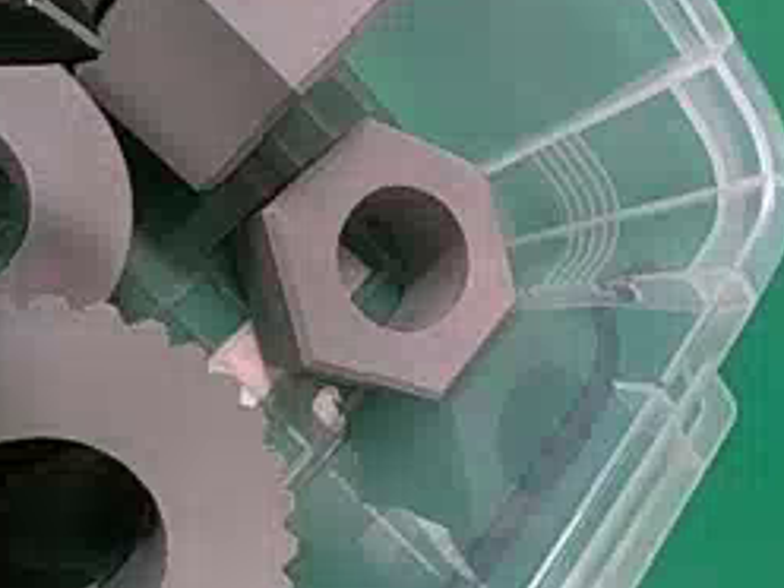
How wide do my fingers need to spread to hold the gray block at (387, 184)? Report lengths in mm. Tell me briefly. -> Best guess: 93 mm.
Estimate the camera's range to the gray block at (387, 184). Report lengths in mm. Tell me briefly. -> It's 228 mm away.
